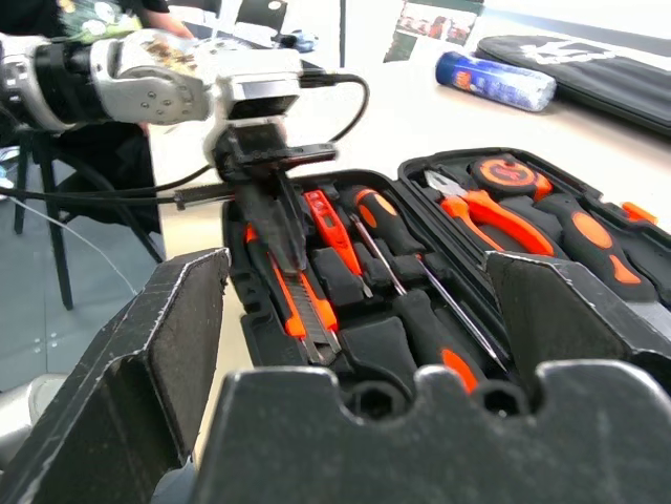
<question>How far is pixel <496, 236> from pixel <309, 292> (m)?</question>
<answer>0.143 m</answer>
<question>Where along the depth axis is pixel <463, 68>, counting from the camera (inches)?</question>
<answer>23.7 in</answer>
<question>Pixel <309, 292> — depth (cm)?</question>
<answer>24.5 cm</answer>
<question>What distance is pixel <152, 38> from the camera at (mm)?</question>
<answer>313 mm</answer>
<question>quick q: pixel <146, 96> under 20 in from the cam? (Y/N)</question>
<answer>Y</answer>
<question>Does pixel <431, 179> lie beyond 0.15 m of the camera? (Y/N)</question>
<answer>Y</answer>
